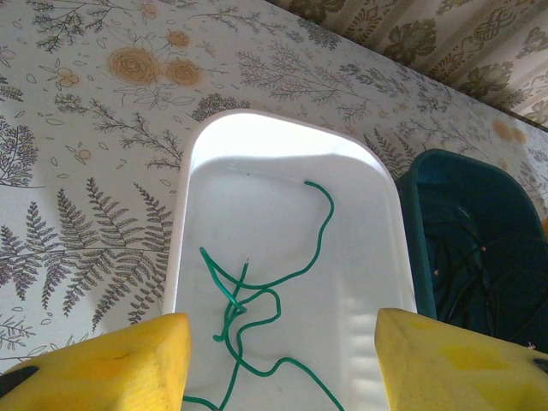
[request] Is the white tray located at <274, 154> beyond where the jaws end up after a 0.3 m advance along their pointing direction? Write 1 for yes and 0 for no.
[reply] 0
[request] sideways offset the white tray located at <274, 154> vs gripper
[reply] left 0.005 m
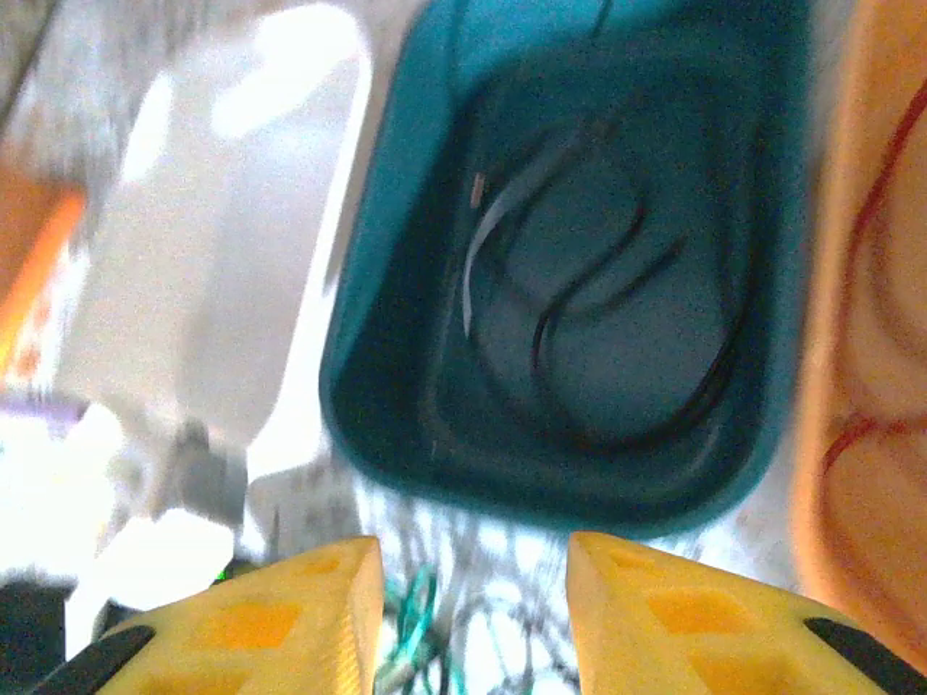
[request] Is the teal tray located at <362, 348> beyond where the jaws end up after a 0.11 m advance along their pointing direction? Write 1 for yes and 0 for no.
[reply] 1
[request] sideways offset the teal tray located at <362, 348> vs gripper
[reply] left 0.044 m
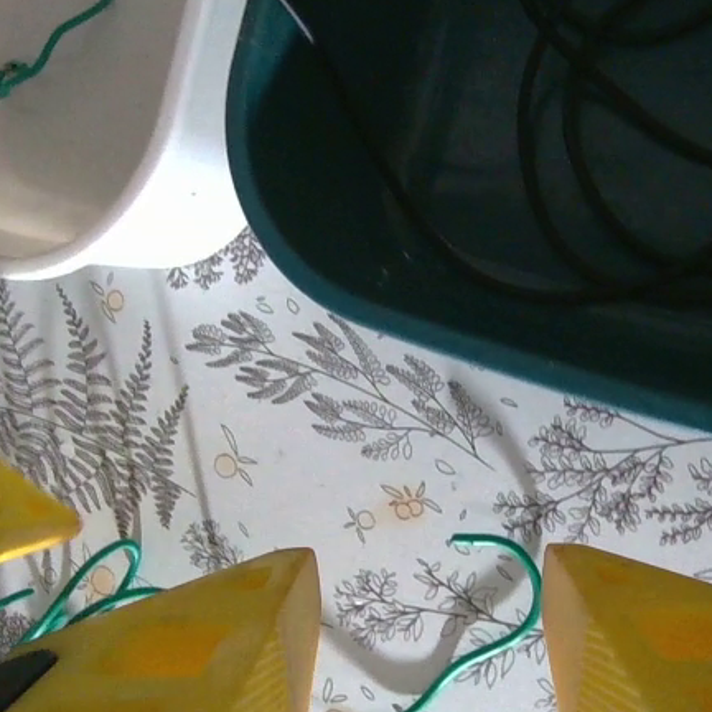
[request] Is the white tray located at <139, 203> beyond where the jaws end up after a 0.2 m advance along their pointing direction? Write 1 for yes and 0 for no.
[reply] 0
[request] sideways offset the white tray located at <139, 203> vs gripper
[reply] left 0.066 m
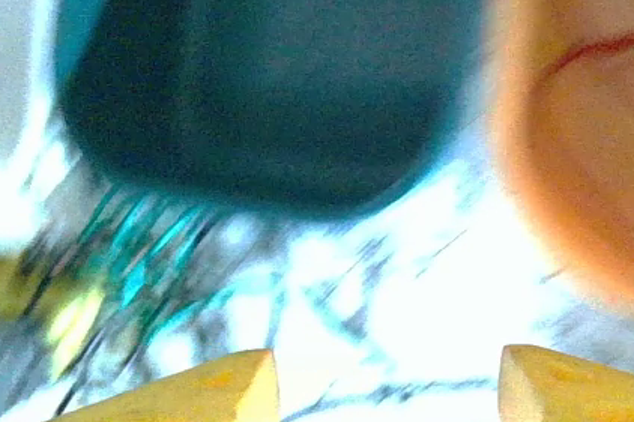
[request] Is the orange tub located at <603, 244> beyond where the jaws end up after a 0.03 m advance along their pointing direction? Write 1 for yes and 0 for no.
[reply] 1
[request] sideways offset the orange tub located at <603, 244> vs gripper
[reply] right 0.058 m
